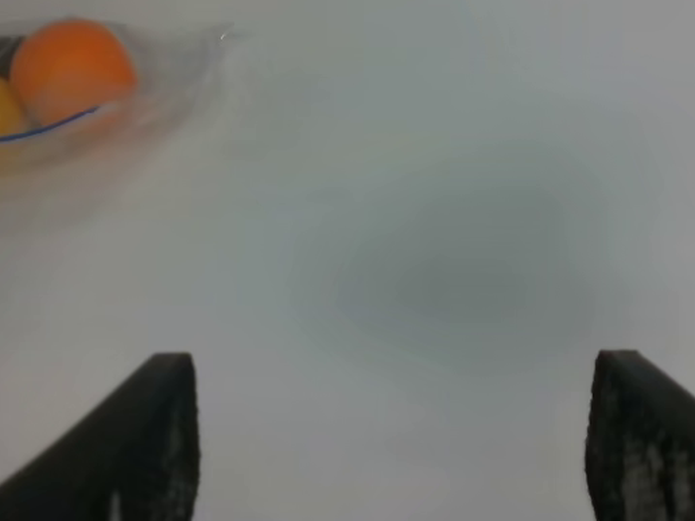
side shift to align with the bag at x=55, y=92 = left 0.185 metres
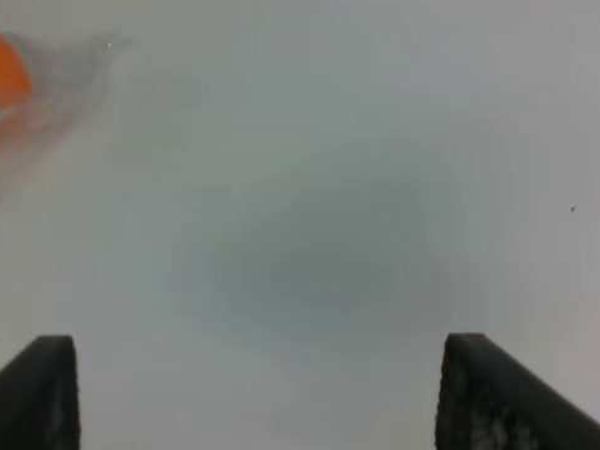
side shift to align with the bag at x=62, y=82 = left 0.117 metres
